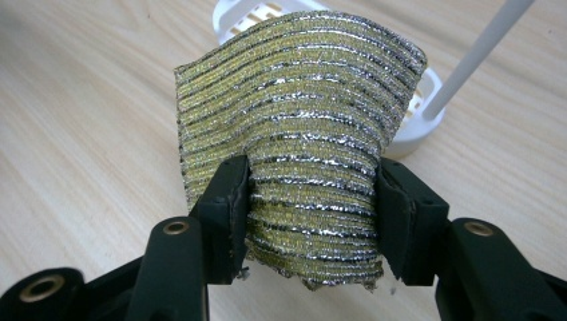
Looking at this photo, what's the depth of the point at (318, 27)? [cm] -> I'd say 9.0 cm.
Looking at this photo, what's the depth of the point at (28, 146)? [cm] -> I'd say 20.7 cm.
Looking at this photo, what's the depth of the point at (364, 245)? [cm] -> I'd say 8.4 cm.
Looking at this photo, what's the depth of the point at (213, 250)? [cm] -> I'd say 7.4 cm.
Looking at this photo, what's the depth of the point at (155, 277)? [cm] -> I'd say 5.3 cm.
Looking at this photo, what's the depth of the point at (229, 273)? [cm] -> I'd say 7.6 cm.
